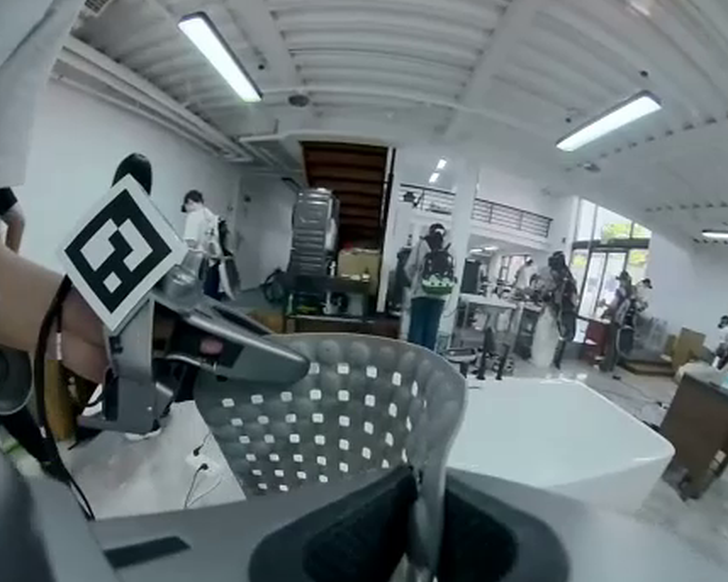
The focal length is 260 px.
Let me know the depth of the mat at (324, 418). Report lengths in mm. It's 182 millimetres away.
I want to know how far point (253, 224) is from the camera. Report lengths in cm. Approximately 511 centimetres.
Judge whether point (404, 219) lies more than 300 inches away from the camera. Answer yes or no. No
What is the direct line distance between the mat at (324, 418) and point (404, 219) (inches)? Roughly 161 inches.
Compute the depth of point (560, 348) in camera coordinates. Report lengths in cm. I'd say 287 centimetres.
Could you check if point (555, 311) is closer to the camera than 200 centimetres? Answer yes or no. No
